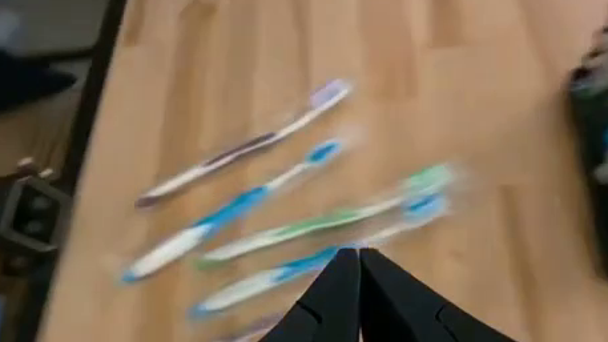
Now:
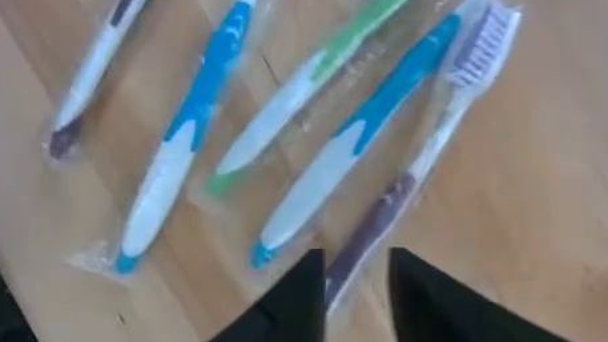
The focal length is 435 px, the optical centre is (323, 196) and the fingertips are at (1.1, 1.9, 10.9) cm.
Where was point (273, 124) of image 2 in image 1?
[245, 247]
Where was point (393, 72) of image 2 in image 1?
[316, 252]
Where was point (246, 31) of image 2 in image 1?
[260, 200]
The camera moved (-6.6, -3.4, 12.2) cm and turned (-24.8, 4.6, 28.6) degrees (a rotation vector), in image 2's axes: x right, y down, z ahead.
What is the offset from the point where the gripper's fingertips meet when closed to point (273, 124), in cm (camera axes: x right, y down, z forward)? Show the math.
Match in image 1: (245, 247)
Lens distortion: small
With the camera's turn undone = (245, 247) rotated by (24.8, -4.6, -28.6) degrees = (195, 104)
Disparity in x = 195 − 273 = -78 px
Pixels from centre = 195 − 323 = -128 px
Depth = (focal length × move right − pixels from centre × move ahead) / disparity = (435 × (-6.6) − (-128) × 12.2) / (-78) = (-2871 − (-1561.6)) / (-78) = -1309.4 / (-78) = 16.8 cm
Right of the camera = (x − centre x) × depth / focal length = (273 − 323) × 16.8 / 435 = -1.9 cm
Down from the camera = (y − centre y) × depth / focal length = (124 − 196) × 16.8 / 435 = -2.8 cm
Offset = (right, down, depth) − fingertips = (-1.9, -2.8, 16.8) − (1.1, 1.9, 10.9) = (-3.0, -4.7, 5.9) cm
Would closing now pinch that exact spot? no
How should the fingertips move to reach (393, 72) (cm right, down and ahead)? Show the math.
Match in image 1: (316, 252)
Lens distortion: small
With the camera's turn undone = (316, 252) rotated by (24.8, -4.6, -28.6) degrees = (262, 73)
Disparity in x = 262 − 393 = -131 px
Pixels from centre = 262 − 323 = -61 px
Depth = (focal length × move right − pixels from centre × move ahead) / disparity = (435 × (-6.6) − (-61) × 12.2) / (-131) = (-2871 − (-744.2)) / (-131) = -2126.8 / (-131) = 16.2 cm
Right of the camera = (x − centre x) × depth / focal length = (393 − 323) × 16.2 / 435 = 2.6 cm
Down from the camera = (y − centre y) × depth / focal length = (72 − 196) × 16.2 / 435 = -4.6 cm
Offset = (right, down, depth) − fingertips = (2.6, -4.6, 16.2) − (1.1, 1.9, 10.9) = (1.5, -6.5, 5.3) cm
Would closing now pinch that exact spot? no
